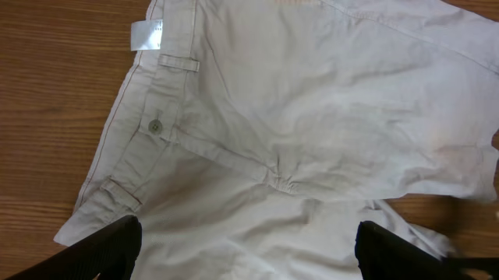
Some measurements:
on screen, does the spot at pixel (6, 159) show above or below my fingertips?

above

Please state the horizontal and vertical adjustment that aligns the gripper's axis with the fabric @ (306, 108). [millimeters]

right: 77 mm and down: 42 mm

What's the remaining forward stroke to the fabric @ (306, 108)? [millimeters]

265 mm

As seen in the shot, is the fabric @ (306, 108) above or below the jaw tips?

above

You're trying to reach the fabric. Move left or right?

right

